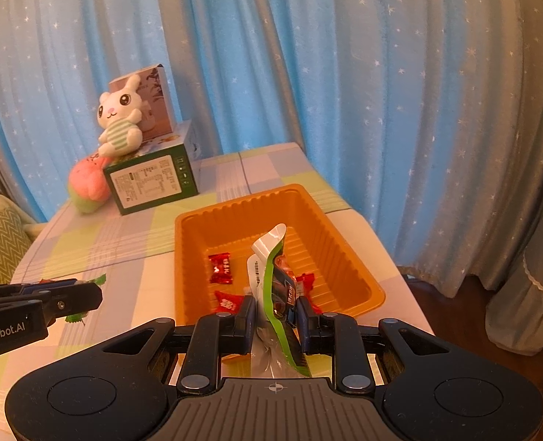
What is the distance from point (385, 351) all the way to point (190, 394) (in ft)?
0.20

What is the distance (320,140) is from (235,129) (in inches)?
11.14

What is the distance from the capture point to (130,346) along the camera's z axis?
73 millimetres

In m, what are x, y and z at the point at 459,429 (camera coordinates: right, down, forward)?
(0.037, 0.040, 0.032)

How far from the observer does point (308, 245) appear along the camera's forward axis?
16.40 inches

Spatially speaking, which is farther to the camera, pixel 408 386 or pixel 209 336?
pixel 209 336

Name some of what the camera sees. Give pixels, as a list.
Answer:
- tall green-and-white foil snack pouch (272, 273)

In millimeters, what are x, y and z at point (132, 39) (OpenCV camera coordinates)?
(-451, -598, 670)

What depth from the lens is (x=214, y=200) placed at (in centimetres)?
58.4

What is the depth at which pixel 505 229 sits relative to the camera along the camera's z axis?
2.905 feet

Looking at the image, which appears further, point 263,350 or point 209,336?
point 263,350

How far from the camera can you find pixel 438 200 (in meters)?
0.94

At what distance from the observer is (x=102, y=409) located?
39mm

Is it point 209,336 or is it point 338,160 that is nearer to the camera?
point 209,336

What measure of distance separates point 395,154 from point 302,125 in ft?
1.10

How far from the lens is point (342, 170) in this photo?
0.94 meters

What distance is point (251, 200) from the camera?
0.45 meters

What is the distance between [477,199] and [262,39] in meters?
0.91
